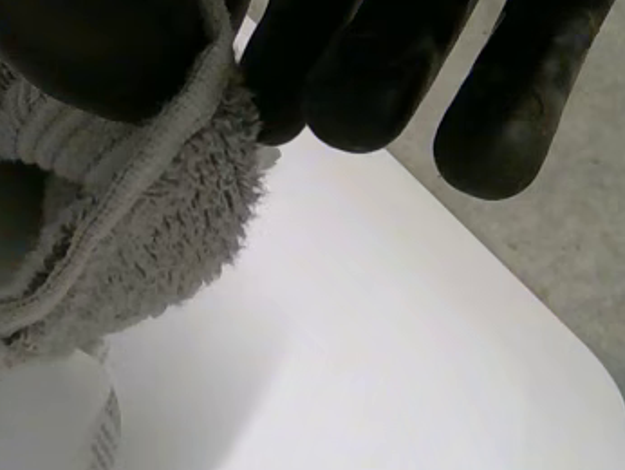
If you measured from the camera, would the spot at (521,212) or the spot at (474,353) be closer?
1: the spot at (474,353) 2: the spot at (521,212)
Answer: 1
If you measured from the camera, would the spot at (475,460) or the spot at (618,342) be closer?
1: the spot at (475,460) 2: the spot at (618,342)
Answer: 1
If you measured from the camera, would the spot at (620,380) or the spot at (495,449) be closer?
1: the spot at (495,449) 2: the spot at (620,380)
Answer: 1
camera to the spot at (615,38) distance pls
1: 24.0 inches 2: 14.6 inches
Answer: 1
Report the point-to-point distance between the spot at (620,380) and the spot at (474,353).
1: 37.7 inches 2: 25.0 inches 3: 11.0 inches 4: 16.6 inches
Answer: 3
